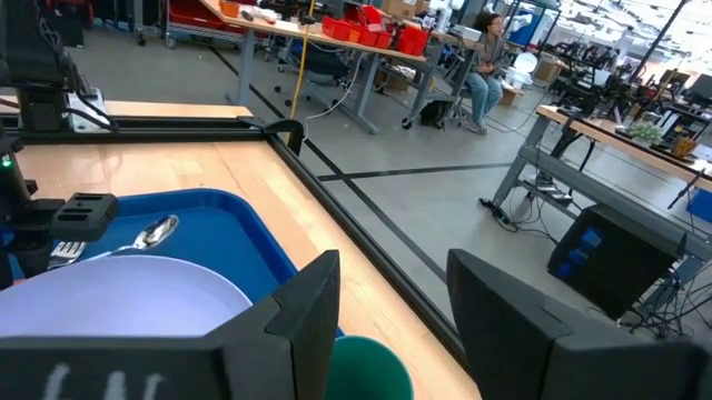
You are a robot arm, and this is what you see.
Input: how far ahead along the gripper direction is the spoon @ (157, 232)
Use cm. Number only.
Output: 29.3
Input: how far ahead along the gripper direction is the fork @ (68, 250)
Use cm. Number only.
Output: 24.9
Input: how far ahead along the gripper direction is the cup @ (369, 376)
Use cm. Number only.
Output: 12.9
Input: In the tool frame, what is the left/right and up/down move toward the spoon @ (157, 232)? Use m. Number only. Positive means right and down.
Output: [-0.253, 0.130]
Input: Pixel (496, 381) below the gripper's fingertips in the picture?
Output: yes
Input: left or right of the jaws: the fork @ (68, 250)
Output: left
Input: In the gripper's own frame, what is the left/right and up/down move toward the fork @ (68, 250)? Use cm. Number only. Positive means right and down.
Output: [-32.9, 13.1]
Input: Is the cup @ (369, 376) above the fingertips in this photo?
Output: no
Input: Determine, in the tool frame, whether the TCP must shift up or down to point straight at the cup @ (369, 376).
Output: down
